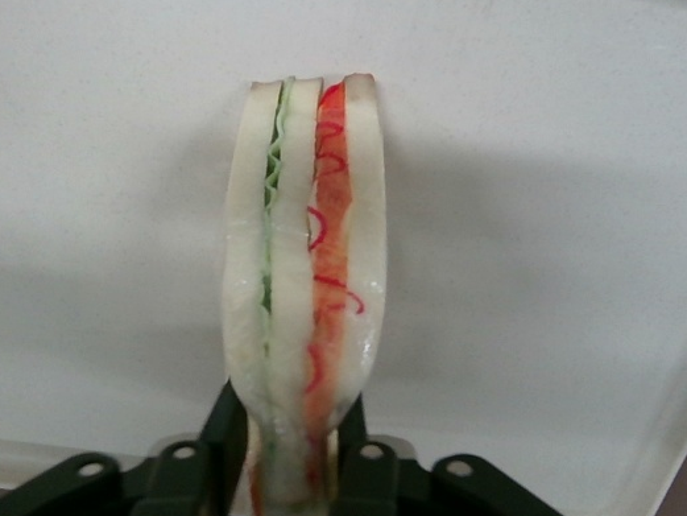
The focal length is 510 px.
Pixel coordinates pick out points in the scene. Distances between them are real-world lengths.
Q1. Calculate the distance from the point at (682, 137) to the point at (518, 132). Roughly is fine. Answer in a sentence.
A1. That's roughly 7 centimeters.

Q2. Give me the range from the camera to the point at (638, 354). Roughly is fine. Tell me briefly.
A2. Around 24 centimeters.

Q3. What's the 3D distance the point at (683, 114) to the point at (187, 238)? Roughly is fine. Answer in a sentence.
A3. I'd say 20 centimeters.

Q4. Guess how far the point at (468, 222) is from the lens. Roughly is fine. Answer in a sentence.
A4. That's 21 centimeters.

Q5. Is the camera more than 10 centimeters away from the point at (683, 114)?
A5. Yes.

